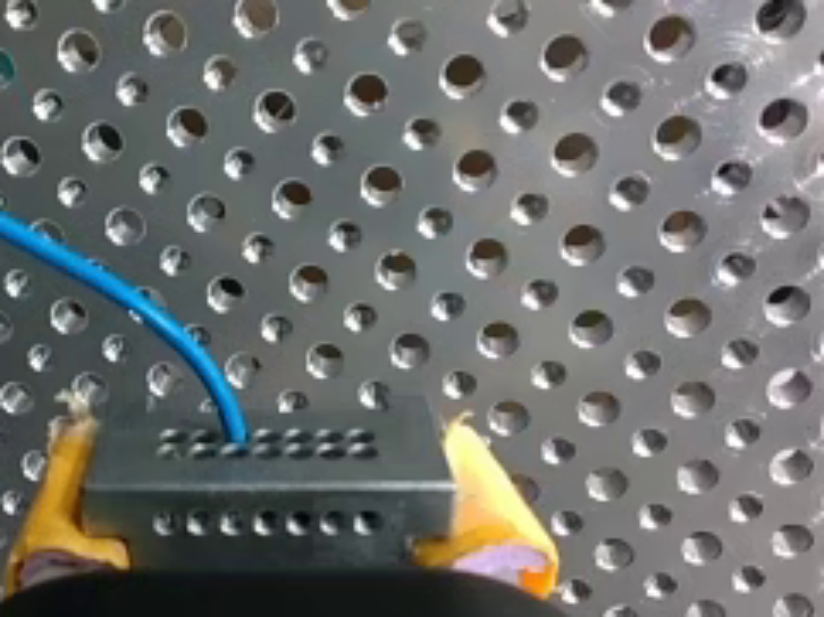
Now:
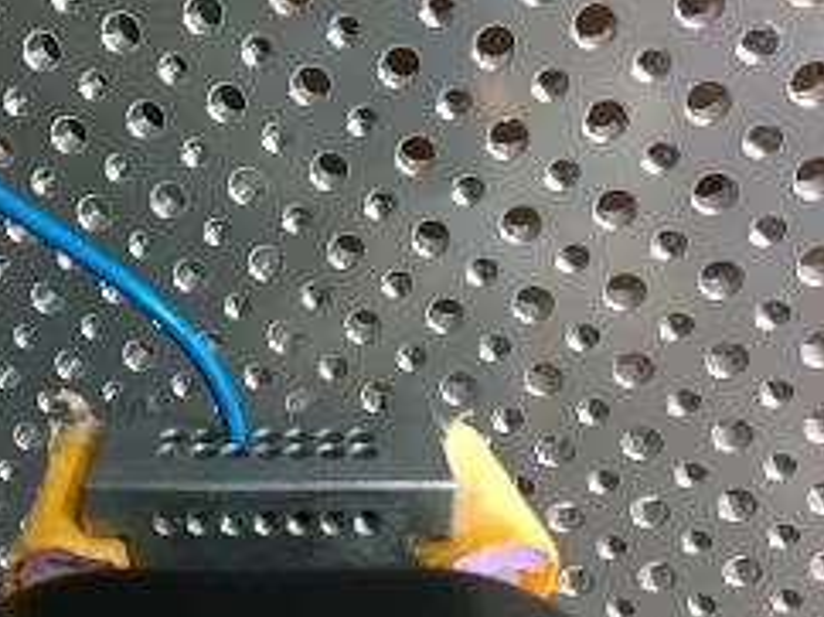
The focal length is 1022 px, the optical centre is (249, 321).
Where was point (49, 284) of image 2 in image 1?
out of view
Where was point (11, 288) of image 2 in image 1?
out of view
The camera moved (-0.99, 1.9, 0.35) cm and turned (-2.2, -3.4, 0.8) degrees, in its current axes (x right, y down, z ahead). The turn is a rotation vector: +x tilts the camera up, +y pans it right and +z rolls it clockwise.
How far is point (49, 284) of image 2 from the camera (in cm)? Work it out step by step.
Same point in image 1: out of view, so can't triangulate
Depth ≈ 26.6 cm
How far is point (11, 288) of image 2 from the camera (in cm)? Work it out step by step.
Same point in image 1: out of view, so can't triangulate
Depth ≈ 26.8 cm
